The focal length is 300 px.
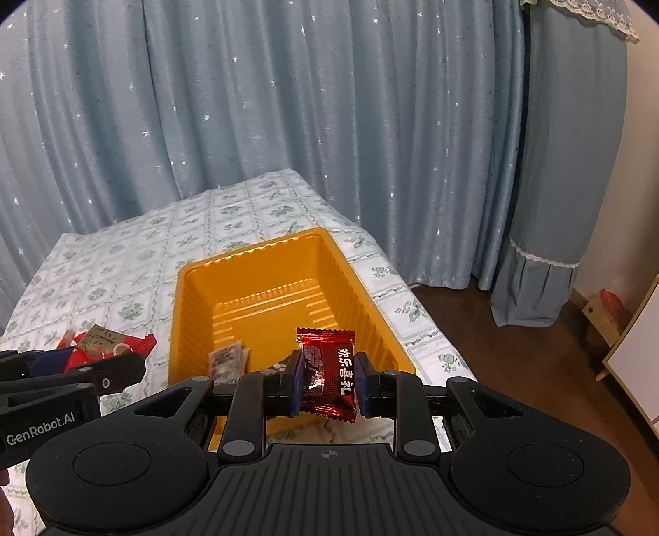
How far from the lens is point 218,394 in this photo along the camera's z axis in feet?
0.283

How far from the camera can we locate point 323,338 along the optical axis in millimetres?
149

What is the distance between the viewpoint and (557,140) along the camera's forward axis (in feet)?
2.400

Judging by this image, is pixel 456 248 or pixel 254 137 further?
pixel 456 248

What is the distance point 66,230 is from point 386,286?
38.42 inches

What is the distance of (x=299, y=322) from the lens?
39.2cm

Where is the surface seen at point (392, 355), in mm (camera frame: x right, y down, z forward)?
(55, 60, 256)

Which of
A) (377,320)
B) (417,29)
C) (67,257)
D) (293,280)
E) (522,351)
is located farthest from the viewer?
(522,351)

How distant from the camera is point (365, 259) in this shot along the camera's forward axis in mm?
477

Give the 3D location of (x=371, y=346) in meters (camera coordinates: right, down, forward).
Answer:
(0.043, 0.060, 0.296)

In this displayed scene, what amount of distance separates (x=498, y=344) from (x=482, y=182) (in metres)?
0.714

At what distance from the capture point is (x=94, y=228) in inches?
30.25

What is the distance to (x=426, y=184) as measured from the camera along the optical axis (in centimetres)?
116.2

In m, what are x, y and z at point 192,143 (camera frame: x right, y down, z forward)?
(-0.388, -0.405, 0.757)

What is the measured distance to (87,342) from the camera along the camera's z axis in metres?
0.151

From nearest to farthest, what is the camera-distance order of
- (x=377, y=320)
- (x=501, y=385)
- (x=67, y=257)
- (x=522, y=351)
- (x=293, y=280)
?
(x=377, y=320), (x=293, y=280), (x=67, y=257), (x=501, y=385), (x=522, y=351)

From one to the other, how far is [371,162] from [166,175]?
0.643 meters

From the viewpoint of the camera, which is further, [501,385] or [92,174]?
[501,385]

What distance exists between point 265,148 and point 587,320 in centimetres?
170.7

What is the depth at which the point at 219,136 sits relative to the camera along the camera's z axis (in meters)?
0.791

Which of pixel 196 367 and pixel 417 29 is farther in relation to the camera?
pixel 417 29

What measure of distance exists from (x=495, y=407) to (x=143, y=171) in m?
0.922

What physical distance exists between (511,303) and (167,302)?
52.11 inches
